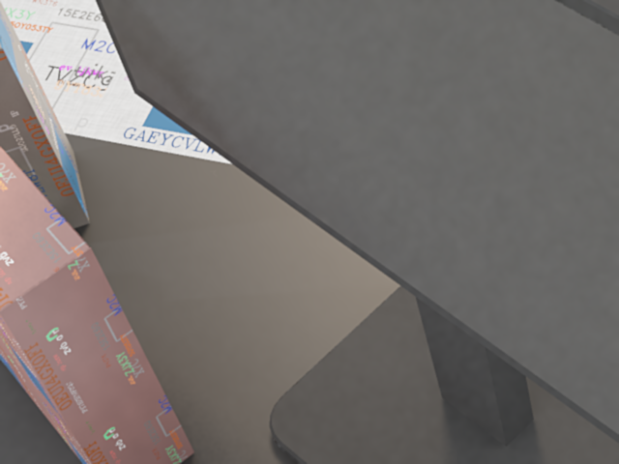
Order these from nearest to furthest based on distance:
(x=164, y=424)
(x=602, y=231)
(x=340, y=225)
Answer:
1. (x=602, y=231)
2. (x=340, y=225)
3. (x=164, y=424)

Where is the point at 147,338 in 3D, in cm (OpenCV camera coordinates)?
(-11.0, 7.3, 116.0)

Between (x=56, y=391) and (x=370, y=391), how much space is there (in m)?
0.215

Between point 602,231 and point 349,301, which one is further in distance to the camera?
point 349,301

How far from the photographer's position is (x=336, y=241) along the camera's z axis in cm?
117.8

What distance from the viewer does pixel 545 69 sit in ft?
2.196

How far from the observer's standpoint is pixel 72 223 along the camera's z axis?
122.7 cm

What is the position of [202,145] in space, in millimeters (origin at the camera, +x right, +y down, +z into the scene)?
(-144, -116, 2289)

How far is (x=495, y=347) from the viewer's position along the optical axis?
3.006ft

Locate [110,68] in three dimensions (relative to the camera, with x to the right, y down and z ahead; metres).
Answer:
(-0.281, -0.232, 2.413)

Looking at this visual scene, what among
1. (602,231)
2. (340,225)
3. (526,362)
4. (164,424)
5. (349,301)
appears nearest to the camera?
(602,231)

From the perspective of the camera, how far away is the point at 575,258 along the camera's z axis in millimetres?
765

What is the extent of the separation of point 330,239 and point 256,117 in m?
0.242

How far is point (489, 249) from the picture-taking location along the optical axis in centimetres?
83.1

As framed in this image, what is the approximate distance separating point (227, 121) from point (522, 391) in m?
0.239

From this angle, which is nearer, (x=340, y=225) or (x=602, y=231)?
(x=602, y=231)

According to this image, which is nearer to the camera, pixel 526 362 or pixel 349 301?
pixel 526 362

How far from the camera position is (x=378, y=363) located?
43.25 inches

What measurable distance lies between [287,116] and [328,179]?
4.4 cm

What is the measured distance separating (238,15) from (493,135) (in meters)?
0.187

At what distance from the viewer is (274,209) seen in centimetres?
120.6

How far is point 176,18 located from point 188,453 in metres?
0.301

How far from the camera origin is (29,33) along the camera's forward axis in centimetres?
248.9
